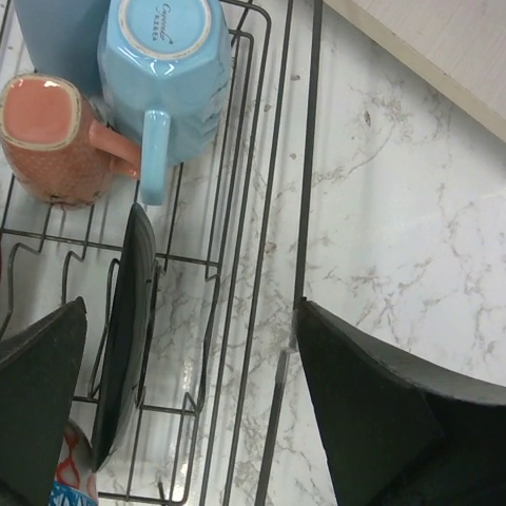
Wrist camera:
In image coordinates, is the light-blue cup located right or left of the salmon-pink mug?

right

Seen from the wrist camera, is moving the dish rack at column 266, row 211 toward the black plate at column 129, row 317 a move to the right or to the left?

left

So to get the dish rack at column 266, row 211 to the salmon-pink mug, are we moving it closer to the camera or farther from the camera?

closer

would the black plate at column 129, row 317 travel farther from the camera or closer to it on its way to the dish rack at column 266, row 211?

farther

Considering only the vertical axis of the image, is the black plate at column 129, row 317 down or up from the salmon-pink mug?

down

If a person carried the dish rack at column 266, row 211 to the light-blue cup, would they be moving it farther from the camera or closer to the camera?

closer

